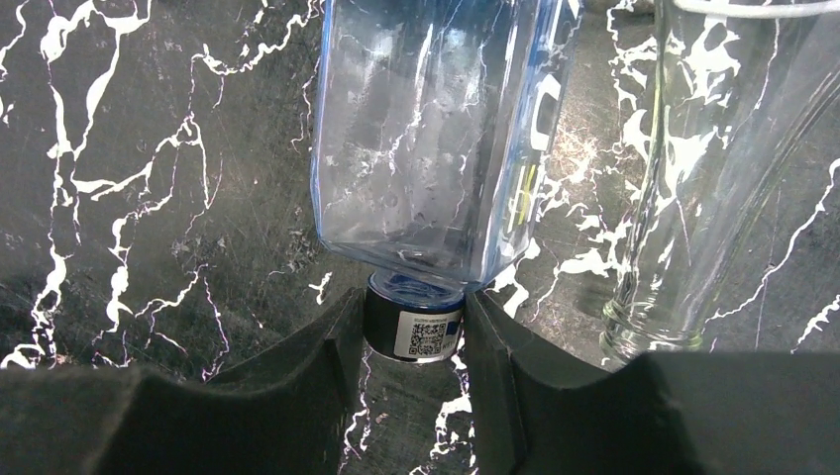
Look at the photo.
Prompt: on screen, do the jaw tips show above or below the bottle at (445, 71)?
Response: Below

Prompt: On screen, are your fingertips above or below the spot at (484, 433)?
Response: Above

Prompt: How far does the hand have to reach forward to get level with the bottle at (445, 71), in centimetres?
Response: 1.4 cm

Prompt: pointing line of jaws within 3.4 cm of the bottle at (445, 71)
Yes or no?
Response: No

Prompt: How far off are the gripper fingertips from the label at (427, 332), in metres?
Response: 0.026 m

